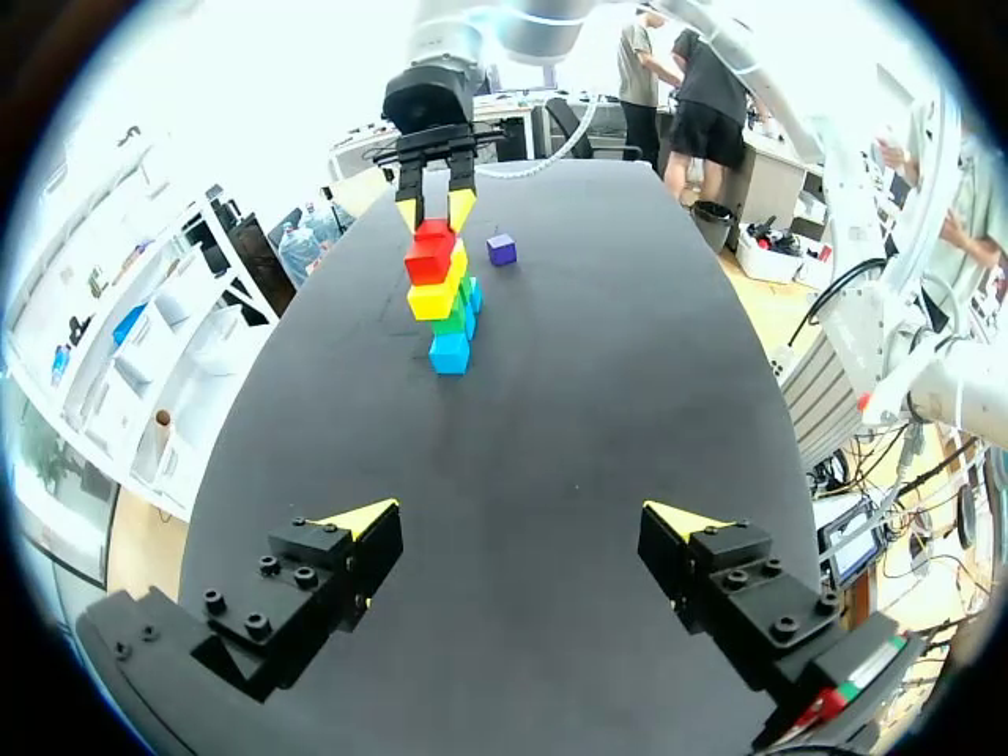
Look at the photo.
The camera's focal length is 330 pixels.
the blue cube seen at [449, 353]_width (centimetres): 4.0
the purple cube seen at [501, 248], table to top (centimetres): 3.1
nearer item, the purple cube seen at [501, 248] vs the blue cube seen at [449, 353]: blue cube
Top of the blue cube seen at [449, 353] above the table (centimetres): 3.2
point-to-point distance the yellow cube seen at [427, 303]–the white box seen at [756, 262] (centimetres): 199.4
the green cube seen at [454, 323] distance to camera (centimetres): 30.7
